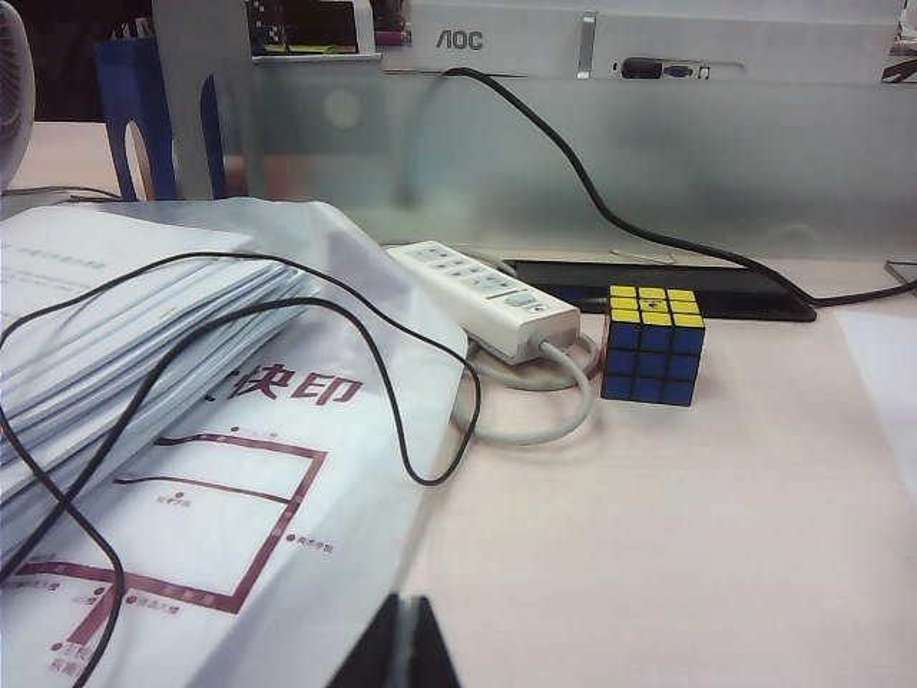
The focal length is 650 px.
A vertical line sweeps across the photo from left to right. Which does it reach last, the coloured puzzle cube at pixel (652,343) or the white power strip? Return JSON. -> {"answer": "the coloured puzzle cube"}
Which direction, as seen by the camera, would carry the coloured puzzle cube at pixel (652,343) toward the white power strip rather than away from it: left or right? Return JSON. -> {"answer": "left"}
